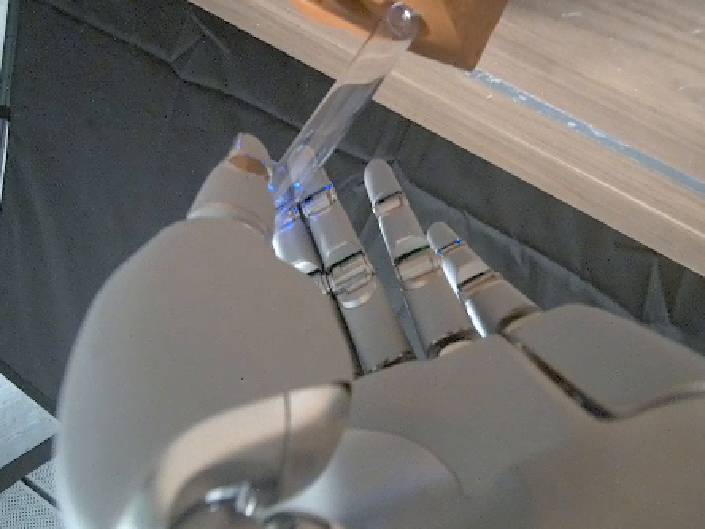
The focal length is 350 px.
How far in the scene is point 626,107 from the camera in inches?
7.46

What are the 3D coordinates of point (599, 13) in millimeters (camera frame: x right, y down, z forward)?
(95, -88, 139)

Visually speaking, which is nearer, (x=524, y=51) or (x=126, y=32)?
(x=524, y=51)

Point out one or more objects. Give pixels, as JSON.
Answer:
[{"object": "plastic test tube", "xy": [329, 118]}]

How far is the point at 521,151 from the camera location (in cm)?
36.6

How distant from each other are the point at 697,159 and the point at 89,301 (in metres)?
0.918

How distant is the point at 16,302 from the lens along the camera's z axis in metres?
0.796

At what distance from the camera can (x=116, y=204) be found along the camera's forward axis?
2.208 ft

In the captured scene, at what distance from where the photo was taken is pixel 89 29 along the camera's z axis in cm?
63.7

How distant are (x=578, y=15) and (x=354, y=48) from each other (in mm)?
230

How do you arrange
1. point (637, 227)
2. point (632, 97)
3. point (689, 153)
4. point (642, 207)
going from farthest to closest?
point (637, 227) > point (642, 207) > point (689, 153) > point (632, 97)

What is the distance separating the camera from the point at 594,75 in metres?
0.179

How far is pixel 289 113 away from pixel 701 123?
1.602 feet

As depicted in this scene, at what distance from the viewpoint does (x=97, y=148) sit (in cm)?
66.9

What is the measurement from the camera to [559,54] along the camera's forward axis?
17.8cm

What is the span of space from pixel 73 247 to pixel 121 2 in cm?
43.6

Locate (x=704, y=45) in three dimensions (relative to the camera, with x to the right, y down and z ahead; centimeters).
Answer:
(12.3, -7.0, 12.7)

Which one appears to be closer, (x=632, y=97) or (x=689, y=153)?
(x=632, y=97)
